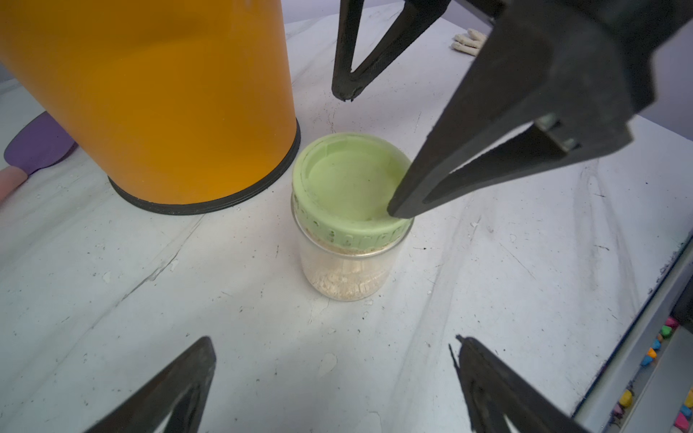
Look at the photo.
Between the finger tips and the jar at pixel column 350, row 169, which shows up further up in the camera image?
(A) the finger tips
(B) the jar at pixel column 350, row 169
B

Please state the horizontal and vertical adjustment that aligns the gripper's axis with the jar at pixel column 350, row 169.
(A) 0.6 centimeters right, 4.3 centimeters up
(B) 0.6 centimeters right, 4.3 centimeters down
A

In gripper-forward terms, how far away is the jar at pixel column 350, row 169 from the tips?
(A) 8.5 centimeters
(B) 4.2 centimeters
A

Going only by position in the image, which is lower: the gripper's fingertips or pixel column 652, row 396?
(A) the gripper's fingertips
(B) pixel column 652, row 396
B

